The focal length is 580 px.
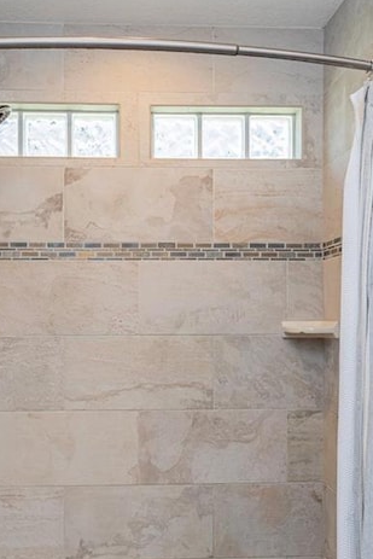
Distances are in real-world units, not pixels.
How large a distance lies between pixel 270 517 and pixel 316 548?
0.23 metres

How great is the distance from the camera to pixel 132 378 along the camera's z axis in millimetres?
2313

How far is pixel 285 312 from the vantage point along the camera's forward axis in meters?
2.42

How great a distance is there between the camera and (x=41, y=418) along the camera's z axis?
7.42 feet

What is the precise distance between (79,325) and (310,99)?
1.32m

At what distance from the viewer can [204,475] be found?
234 cm

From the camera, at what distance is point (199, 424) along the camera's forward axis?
7.68 ft

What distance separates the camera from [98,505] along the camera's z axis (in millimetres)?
2272

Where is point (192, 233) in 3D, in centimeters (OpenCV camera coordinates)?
(2, -18, 238)

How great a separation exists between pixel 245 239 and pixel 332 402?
2.41 feet

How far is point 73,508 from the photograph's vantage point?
2259 mm

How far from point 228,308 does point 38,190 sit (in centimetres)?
90

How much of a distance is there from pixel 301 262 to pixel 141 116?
87 cm

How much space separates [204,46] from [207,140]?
0.97 meters

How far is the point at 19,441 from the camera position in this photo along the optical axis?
225 cm

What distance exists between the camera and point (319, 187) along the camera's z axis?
8.17 feet

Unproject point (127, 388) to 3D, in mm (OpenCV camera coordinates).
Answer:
(-242, 441, 2310)

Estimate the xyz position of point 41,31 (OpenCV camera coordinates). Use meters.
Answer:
(-0.58, -0.98, 2.36)
